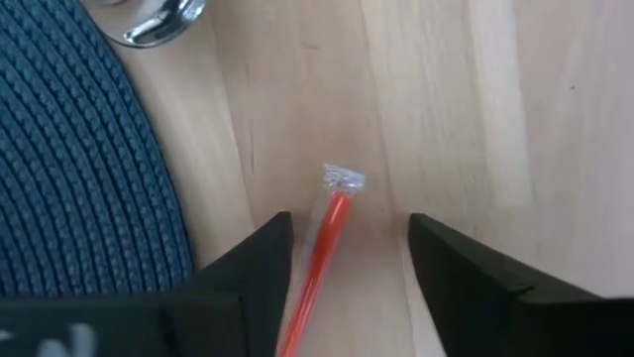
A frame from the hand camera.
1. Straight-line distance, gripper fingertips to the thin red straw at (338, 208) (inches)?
The thin red straw at (338, 208) is 0.5 inches away.
